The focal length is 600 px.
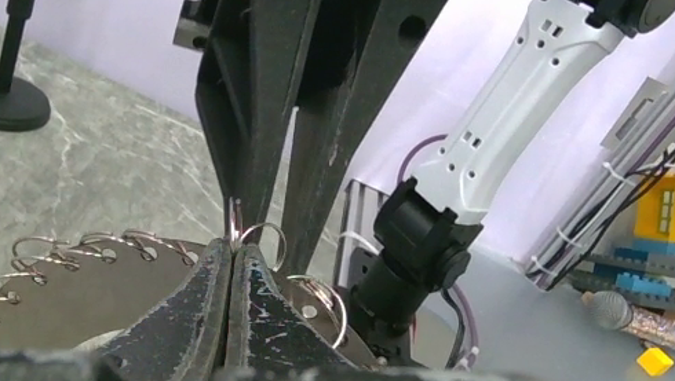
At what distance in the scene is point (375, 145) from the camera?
85.2 cm

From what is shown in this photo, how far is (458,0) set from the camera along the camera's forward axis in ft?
2.482

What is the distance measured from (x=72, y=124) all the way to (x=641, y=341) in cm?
80.7

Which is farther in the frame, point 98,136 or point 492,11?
point 492,11

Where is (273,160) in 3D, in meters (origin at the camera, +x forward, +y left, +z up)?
(0.163, 0.018, 0.008)

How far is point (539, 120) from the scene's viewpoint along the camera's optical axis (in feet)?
1.674

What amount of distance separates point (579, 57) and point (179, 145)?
46.4 centimetres

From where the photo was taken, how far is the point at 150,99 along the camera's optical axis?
799 mm

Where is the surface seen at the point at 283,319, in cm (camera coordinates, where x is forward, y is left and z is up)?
(9.3, 0.9, -2.0)

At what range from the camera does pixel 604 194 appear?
83.5 centimetres

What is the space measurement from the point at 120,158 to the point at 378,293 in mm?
317

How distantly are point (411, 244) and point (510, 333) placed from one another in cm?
25.6

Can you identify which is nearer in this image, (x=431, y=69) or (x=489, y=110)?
(x=489, y=110)

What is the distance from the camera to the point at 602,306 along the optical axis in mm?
856

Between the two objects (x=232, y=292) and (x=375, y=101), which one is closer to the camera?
(x=232, y=292)

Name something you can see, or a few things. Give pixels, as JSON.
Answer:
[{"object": "flat silvery disc", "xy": [51, 293]}]

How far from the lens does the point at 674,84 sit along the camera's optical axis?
794 mm

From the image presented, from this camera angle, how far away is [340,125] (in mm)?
168
